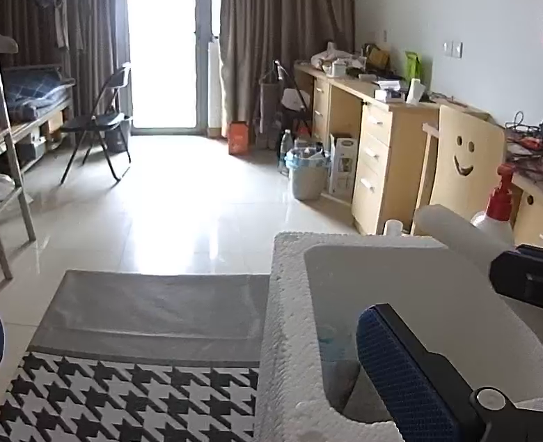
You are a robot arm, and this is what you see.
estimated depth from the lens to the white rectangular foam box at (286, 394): 0.17 m
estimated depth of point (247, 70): 3.51 m
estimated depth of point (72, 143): 3.20 m
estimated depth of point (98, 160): 3.07 m
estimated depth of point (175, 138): 3.72 m
